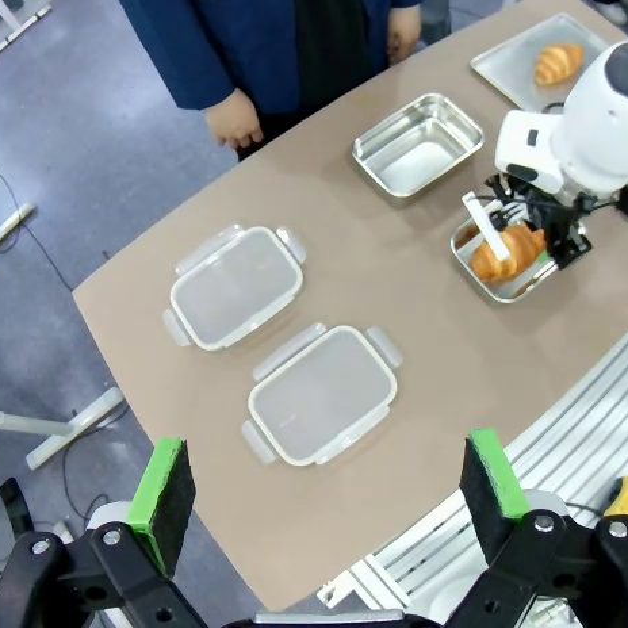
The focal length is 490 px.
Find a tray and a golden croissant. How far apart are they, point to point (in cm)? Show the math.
Tray: pixel (405, 153), depth ≈ 75.9 cm
Golden croissant: pixel (559, 62), depth ≈ 73.9 cm
Difference in the image plane ≈ 35.0 cm
Depth difference = 75.9 − 73.9 = 2.0 cm
Distance = √(difference in the image plane² + depth difference²) = √(35.0² + 2.0²) = 35.1 cm
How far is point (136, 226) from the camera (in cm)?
181.2
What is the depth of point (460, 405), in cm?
64.1
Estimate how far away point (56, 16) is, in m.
2.332
